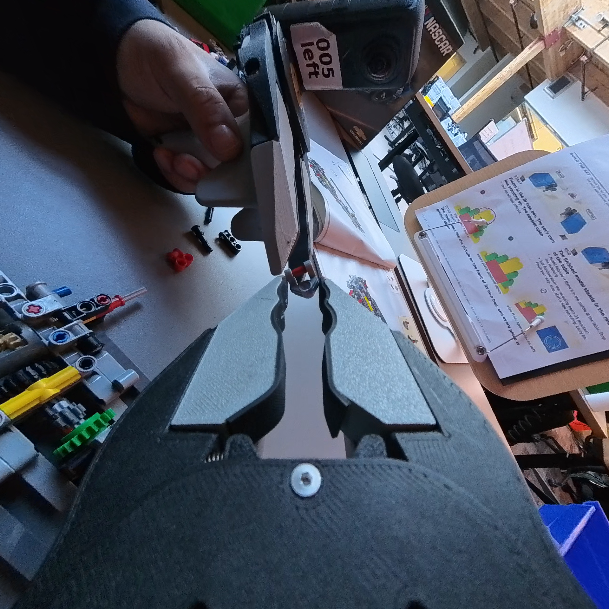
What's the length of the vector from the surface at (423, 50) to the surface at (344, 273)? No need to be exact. ~55 centimeters
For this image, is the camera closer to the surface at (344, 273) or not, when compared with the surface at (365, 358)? no
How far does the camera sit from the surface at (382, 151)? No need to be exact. ~401 centimeters
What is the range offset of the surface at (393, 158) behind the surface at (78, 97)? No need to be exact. ~218 centimeters
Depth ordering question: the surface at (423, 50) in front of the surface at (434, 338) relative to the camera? no
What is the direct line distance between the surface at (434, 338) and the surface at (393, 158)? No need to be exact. ~245 centimeters
